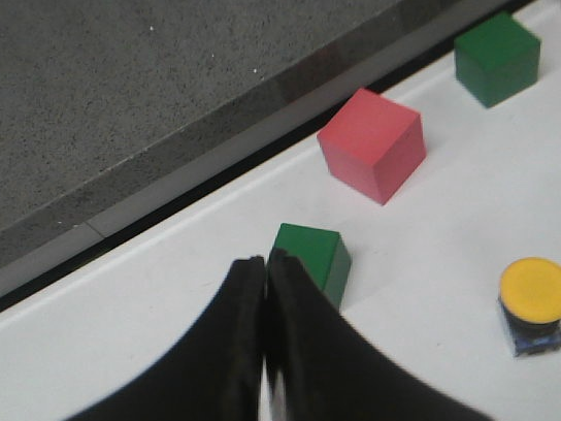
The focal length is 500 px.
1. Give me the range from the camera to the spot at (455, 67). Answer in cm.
Approximately 48.3 centimetres.
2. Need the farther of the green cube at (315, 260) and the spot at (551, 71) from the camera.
The spot at (551, 71).
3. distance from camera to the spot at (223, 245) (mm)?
Approximately 466 millimetres.
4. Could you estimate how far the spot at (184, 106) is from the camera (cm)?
Approximately 43.2 centimetres.
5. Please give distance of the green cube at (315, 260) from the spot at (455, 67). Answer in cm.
Approximately 24.9 centimetres.
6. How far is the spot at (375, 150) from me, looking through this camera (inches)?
Approximately 15.4 inches.
